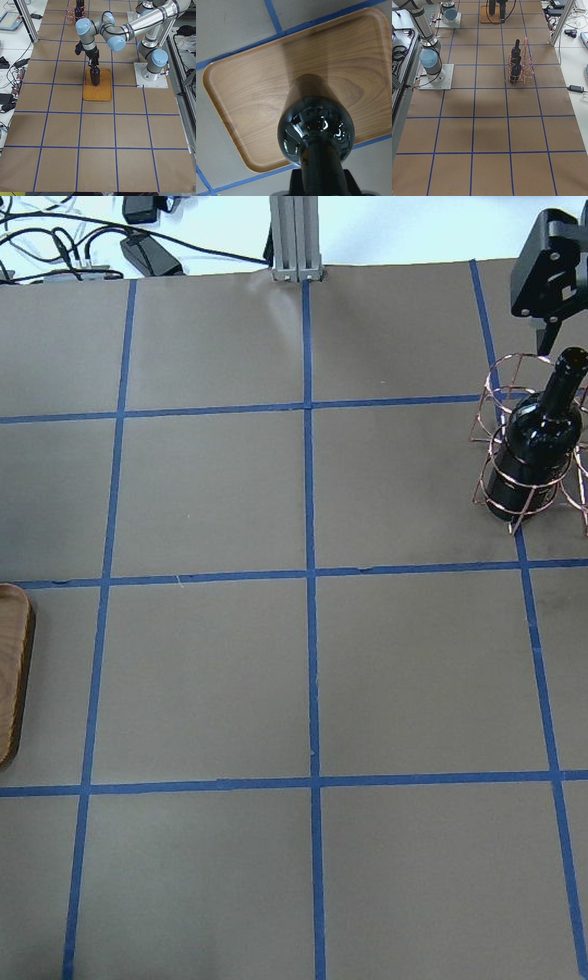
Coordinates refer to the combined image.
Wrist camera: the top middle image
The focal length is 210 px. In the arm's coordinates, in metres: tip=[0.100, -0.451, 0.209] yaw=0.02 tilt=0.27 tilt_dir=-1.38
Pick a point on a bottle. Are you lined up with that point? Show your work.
Bottle: at (315, 129)
Spot straight below the gripper: (305, 97)
Error right in the picture ≈ -0.001 m
Error up in the picture ≈ 0.032 m, after correcting for the viewing angle (in raw pixels, the point is below the landing spot)
Picture right, in the arm's axes = (cos(yaw), sin(yaw)) = (cos(0.02), sin(0.02)) = (1.000, 0.020)
Picture up, in the arm's axes = (-sin(yaw), cos(yaw)) = (-0.020, 1.000)
Move = error right × picture right + error up × picture up = -0.001 × (1.000, 0.020) + 0.032 × (-0.020, 1.000) = (-0.002, 0.032) m
New position = tip + move = (0.100, -0.451) + (-0.002, 0.032) = (0.098, -0.419) m
Length of the move = √((-0.002)² + 0.032²) = 0.032 m
Lined up (within 0.02 m)? 0.032 ≥ 0.02, so no
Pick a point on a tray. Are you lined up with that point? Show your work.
Tray: at (250, 103)
Spot straight below the gripper: (305, 97)
Error right in the picture ≈ -0.097 m
Error up in the picture ≈ -0.007 m
Picture right, in the arm's axes = (cos(yaw), sin(yaw)) = (cos(0.02), sin(0.02)) = (1.000, 0.020)
Picture up, in the arm's axes = (-sin(yaw), cos(yaw)) = (-0.020, 1.000)
Move = error right × picture right + error up × picture up = -0.097 × (1.000, 0.020) + (-0.007) × (-0.020, 1.000) = (-0.097, -0.009) m
New position = tip + move = (0.100, -0.451) + (-0.097, -0.009) = (0.003, -0.460) m
Length of the move = √((-0.097)² + (-0.009)²) = 0.097 m
Lined up (within 0.02 m)? 0.097 ≥ 0.02, so no
